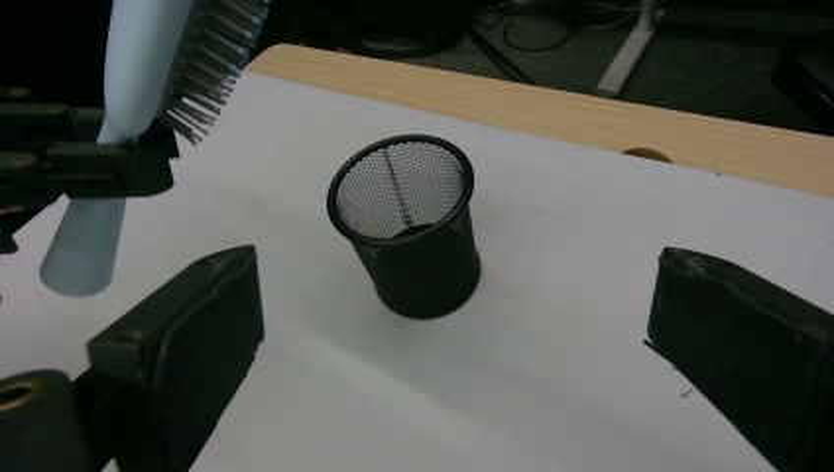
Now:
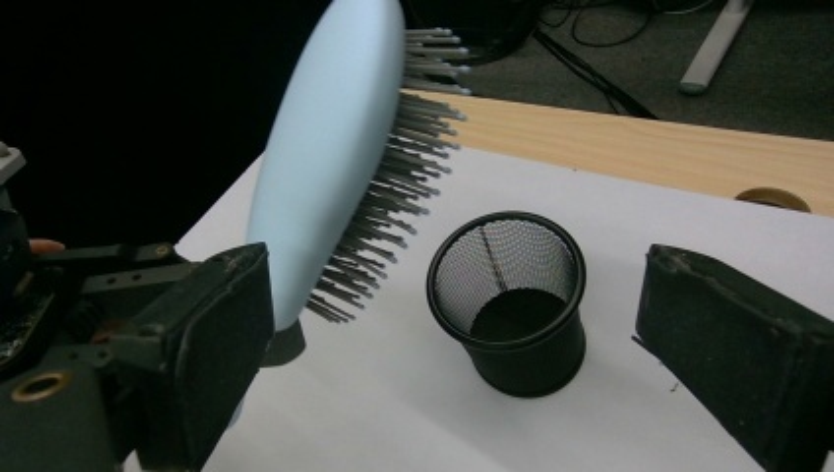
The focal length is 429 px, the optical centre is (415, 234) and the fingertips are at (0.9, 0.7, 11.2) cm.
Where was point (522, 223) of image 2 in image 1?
[423, 147]
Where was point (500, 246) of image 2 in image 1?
[404, 173]
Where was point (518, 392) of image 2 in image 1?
[412, 312]
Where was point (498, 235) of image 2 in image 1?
[402, 160]
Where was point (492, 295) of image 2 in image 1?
[398, 230]
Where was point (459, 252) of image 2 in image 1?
[362, 174]
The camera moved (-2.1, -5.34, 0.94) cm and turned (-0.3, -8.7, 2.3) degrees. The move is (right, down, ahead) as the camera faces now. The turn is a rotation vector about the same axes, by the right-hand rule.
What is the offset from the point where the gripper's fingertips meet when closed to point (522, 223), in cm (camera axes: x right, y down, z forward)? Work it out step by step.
Same point in image 1: (423, 147)
Lens distortion: small
With the camera's turn undone = (423, 147) rotated by (0.3, 8.7, -2.3) degrees = (485, 142)
Disparity in y = 142 - 223 = -81 px
Pixels from centre = 142 - 234 = -92 px
Depth = (focal length · move down - pixels from centre · move ahead) / disparity = (429 · (-5.34) - (-92) · 0.94) / (-81) = (-2290.86 - (-86.48)) / (-81) = -2204.38 / (-81) = 27.2 cm
Right of the camera = (x - centre x) · depth / focal length = (522 - 415) · 27.2 / 429 = 6.8 cm
Down from the camera = (y - centre y) · depth / focal length = (223 - 234) · 27.2 / 429 = -0.7 cm
From the fingertips = (right, down, depth) - fingertips = (6.8, -0.7, 27.2) - (0.9, 0.7, 11.2) = (5.9, -1.4, 16.0) cm
Between the fingers? no
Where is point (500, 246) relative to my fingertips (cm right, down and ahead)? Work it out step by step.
Same point in image 1: (404, 173)
Lens distortion: small
With the camera's turn undone = (404, 173) rotated by (0.3, 8.7, -2.3) degrees = (467, 169)
Disparity in y = 169 - 246 = -77 px
Pixels from centre = 169 - 234 = -65 px
Depth = (focal length · move down - pixels from centre · move ahead) / disparity = (429 · (-5.34) - (-65) · 0.94) / (-77) = (-2290.86 - (-61.1)) / (-77) = -2229.76 / (-77) = 29.0 cm
Right of the camera = (x - centre x) · depth / focal length = (500 - 415) · 29.0 / 429 = 5.7 cm
Down from the camera = (y - centre y) · depth / focal length = (246 - 234) · 29.0 / 429 = 0.8 cm
From the fingertips = (right, down, depth) - fingertips = (5.7, 0.8, 29.0) - (0.9, 0.7, 11.2) = (4.8, 0.1, 17.8) cm
Between the fingers? no
